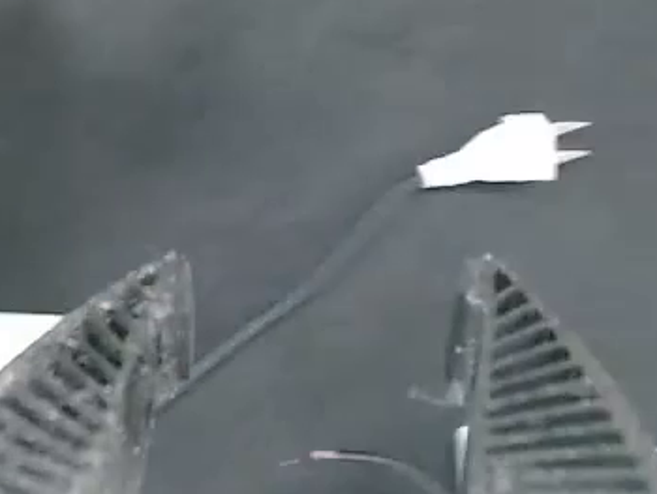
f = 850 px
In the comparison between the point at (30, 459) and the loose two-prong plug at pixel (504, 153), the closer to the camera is the point at (30, 459).
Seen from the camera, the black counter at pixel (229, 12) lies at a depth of 28.7 cm.
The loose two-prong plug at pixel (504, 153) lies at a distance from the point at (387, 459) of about 11.8 cm.
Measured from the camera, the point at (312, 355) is 30.5 cm away.
